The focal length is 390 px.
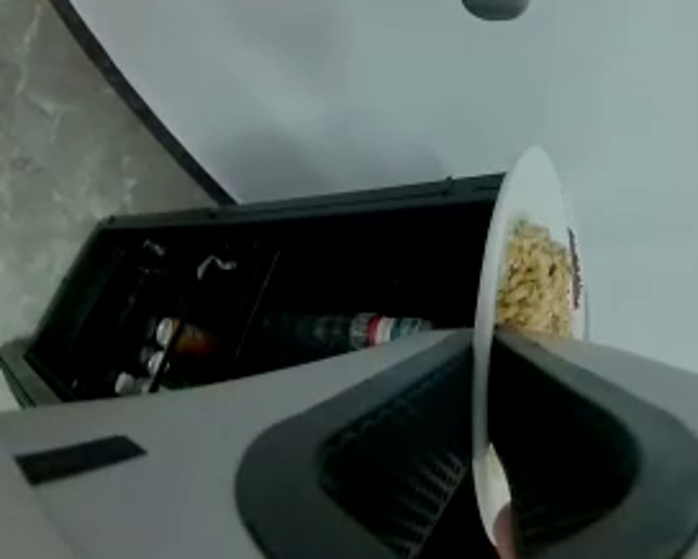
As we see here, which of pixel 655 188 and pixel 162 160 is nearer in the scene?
pixel 655 188

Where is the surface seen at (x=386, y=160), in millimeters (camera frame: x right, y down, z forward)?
(68, -237, 770)

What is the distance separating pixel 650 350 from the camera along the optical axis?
515 mm

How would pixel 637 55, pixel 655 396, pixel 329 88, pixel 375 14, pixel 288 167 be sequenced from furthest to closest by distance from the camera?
pixel 288 167
pixel 329 88
pixel 375 14
pixel 637 55
pixel 655 396

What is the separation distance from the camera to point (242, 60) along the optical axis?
678mm

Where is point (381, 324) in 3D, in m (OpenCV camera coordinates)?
(0.049, 0.071, 0.646)

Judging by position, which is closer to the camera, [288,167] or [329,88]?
[329,88]

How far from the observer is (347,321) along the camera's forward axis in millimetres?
693

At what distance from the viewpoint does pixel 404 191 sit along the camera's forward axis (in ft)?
1.35

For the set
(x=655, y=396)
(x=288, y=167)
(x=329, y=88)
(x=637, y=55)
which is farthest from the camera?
(x=288, y=167)

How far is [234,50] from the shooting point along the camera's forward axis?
26.09 inches

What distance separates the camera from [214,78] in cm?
74.5

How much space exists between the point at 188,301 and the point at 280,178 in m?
0.34

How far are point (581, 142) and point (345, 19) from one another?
0.46 metres

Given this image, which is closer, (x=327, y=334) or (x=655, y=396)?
(x=655, y=396)

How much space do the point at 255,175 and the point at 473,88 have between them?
609mm

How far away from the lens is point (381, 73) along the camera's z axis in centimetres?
59.3

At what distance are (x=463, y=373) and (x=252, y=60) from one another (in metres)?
0.74

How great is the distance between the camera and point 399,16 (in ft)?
1.60

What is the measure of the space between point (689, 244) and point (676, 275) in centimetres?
6.7

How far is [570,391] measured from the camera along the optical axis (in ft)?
0.25

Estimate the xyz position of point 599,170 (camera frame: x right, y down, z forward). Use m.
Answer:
(0.452, -0.179, 0.592)

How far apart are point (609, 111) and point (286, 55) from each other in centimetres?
57.6
